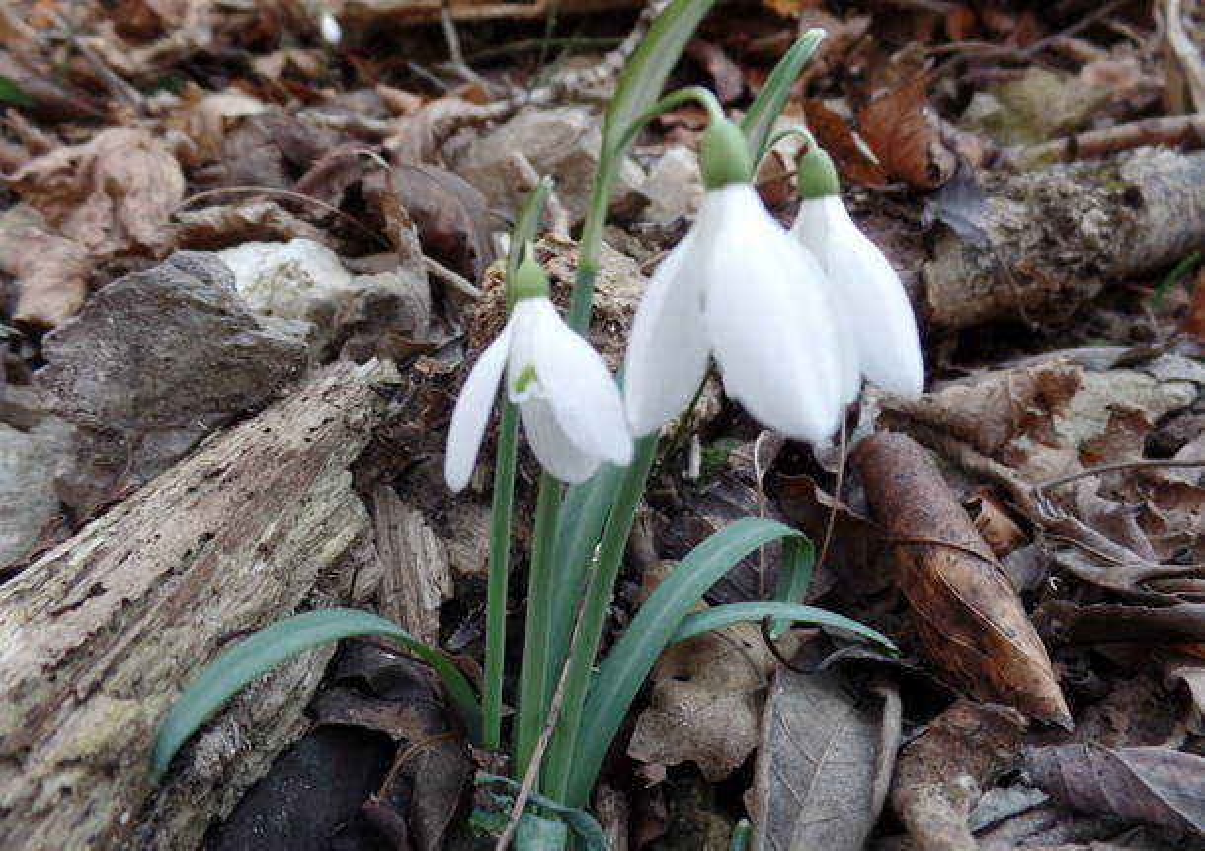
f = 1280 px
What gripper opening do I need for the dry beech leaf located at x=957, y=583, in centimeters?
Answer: roughly 1.5 cm
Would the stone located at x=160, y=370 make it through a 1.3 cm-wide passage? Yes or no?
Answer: no
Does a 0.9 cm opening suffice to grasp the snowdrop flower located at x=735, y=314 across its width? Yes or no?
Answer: no
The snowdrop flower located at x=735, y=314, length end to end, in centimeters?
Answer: Approximately 3.0 cm.
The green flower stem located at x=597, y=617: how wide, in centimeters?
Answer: It's about 0.3 cm across.
